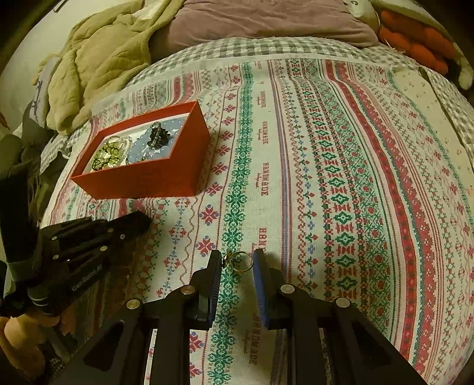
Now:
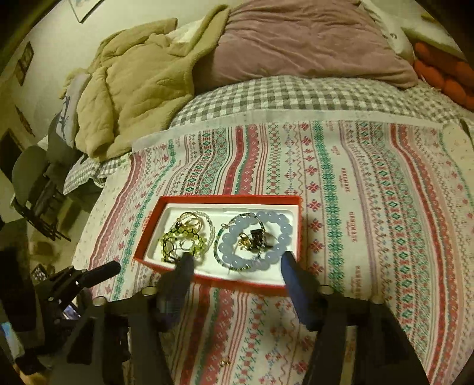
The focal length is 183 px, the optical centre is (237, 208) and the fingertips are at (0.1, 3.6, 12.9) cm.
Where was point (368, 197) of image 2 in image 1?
[287, 116]
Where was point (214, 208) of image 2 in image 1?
[135, 129]
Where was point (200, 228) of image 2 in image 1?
[122, 146]
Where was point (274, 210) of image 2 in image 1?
[178, 118]
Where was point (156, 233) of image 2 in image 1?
[92, 159]
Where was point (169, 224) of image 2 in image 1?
[100, 148]
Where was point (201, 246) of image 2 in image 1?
[117, 157]
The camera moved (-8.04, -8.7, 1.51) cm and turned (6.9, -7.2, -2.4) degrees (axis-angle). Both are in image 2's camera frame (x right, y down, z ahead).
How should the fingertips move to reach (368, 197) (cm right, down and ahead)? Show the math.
Match in image 1: (287, 116)
Lens distortion: too large to triangulate
Depth ≈ 19.9 cm
Right of the camera ≈ 17.5 cm
Down from the camera ≈ -1.4 cm
Offset = (right, down, depth) − fingertips = (17.5, -1.4, 19.9) − (0.1, 3.6, 12.9) = (17.4, -5.0, 7.0) cm
If I closed now, would that point be between the fingertips? no
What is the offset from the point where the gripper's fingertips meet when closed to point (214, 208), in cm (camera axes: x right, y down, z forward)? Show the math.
Match in image 1: (135, 129)
Lens distortion: too large to triangulate
Depth ≈ 21.5 cm
Right of the camera = (x − centre x) × depth ÷ focal length = (214 − 237) × 21.5 ÷ 183 = -2.7 cm
Down from the camera = (y − centre y) × depth ÷ focal length = (208 − 208) × 21.5 ÷ 183 = 0.0 cm
Offset = (right, down, depth) − fingertips = (-2.7, 0.0, 21.5) − (0.1, 3.6, 12.9) = (-2.8, -3.6, 8.6) cm
If I closed now, would that point be between the fingertips? no
